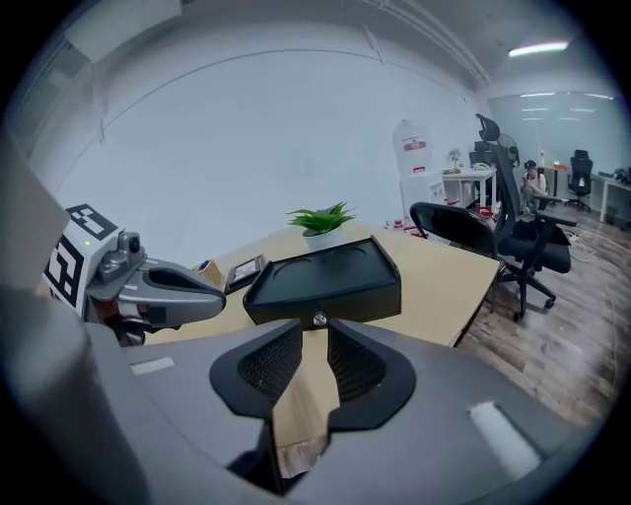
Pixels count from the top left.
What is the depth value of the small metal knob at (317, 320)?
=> approximately 20.5 cm
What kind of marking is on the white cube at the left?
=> Black-and-white square marker patterns.
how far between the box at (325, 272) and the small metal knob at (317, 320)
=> approximately 7.8 cm
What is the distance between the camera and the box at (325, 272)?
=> approximately 24.7 cm
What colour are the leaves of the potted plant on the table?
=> The plant's leaves are green.
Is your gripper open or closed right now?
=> My gripper is open, with a gap between its two fingers.
